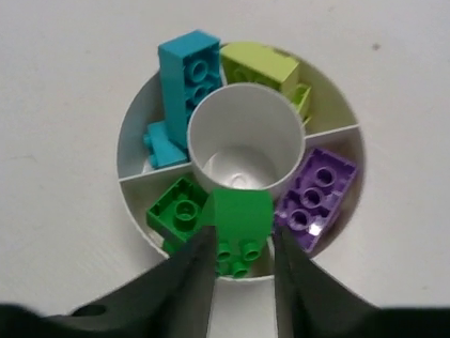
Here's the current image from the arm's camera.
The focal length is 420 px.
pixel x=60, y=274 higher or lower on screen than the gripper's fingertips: lower
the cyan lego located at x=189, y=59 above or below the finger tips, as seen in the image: above
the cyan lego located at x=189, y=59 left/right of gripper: left
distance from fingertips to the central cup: 0.110 m
